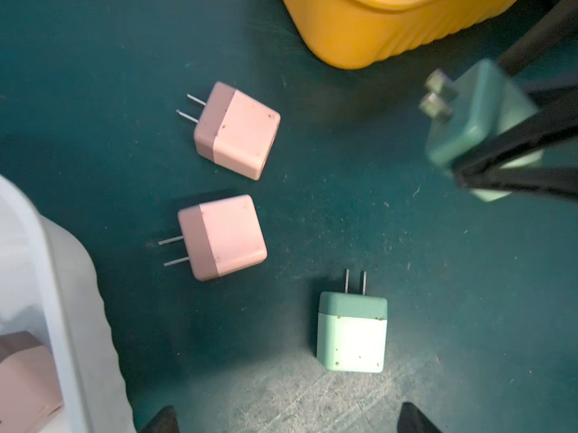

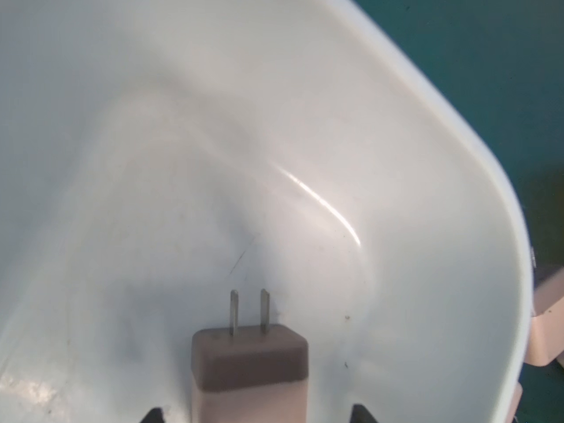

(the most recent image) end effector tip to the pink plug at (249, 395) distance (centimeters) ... 0.4
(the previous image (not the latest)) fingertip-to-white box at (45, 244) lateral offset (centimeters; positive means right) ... -9.6
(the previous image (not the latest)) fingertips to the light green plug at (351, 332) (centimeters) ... 8.0
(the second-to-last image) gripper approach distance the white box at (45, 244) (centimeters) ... 3.4
